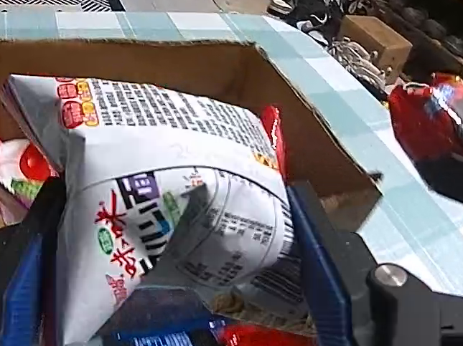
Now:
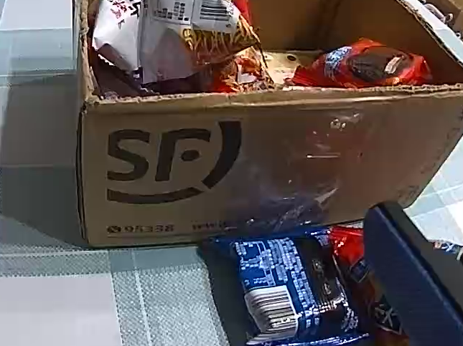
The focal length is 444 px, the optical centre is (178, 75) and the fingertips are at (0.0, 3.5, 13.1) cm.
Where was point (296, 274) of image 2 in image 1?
out of view
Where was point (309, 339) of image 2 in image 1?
out of view
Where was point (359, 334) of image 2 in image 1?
out of view
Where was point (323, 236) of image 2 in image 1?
[218, 330]
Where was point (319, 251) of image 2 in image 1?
[213, 345]
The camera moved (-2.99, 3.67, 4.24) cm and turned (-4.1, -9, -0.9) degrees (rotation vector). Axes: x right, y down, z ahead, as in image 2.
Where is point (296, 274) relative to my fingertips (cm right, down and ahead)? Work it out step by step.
Match in image 1: out of view, so can't triangulate
Estimated depth ≈ 27.2 cm
Right of the camera ≈ 7.9 cm
Down from the camera ≈ 13.5 cm
From the fingertips = (right, down, depth) − fingertips = (7.9, 13.5, 27.2) − (0.0, 3.5, 13.1) = (7.9, 10.0, 14.1) cm
Would the fingertips close on that exact spot? no
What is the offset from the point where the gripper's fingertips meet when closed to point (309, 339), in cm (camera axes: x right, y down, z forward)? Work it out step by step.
Match in image 1: out of view, so can't triangulate
Estimated depth ≈ 24.3 cm
Right of the camera ≈ 8.5 cm
Down from the camera ≈ 17.3 cm
From the fingertips = (right, down, depth) − fingertips = (8.5, 17.3, 24.3) − (0.0, 3.5, 13.1) = (8.5, 13.8, 11.2) cm
Would the fingertips close on that exact spot? no
